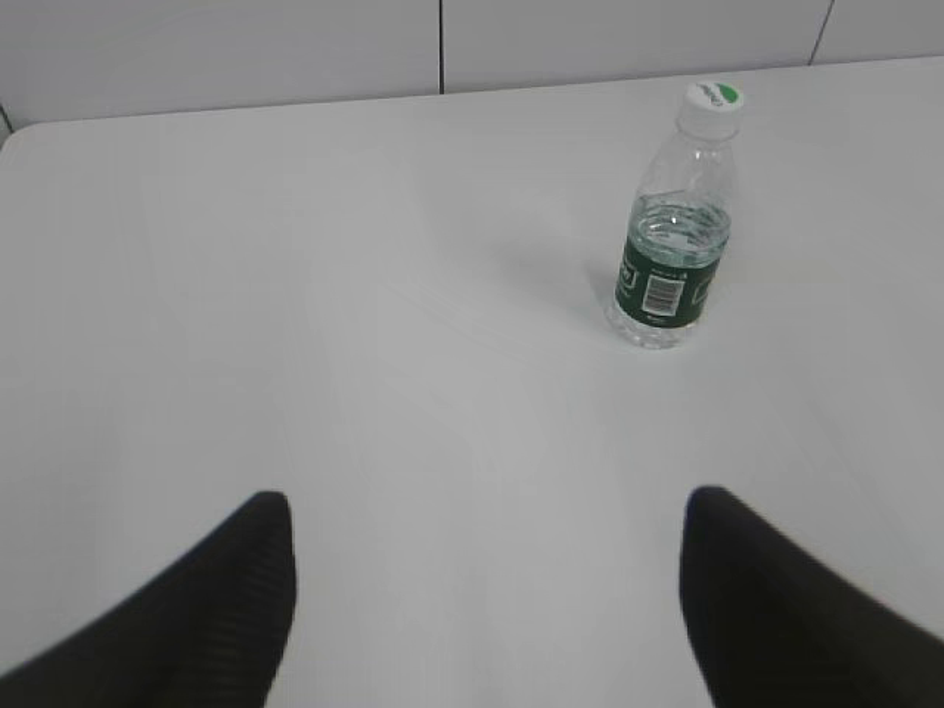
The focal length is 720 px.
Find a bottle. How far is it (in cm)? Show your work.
Position in the image: (671, 244)
Opposite edges: (652, 346), (713, 82)
Span in pixels = sqrt((713 - 652)^2 + (346 - 82)^2) = 271 px
True span ≈ 16.7 cm
Distance from the camera = focal length * true span / span in pixels = 720 * 16.7 / 271 = 44.4 cm
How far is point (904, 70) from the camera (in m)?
0.750
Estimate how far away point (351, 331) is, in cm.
47.9
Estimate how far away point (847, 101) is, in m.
0.703
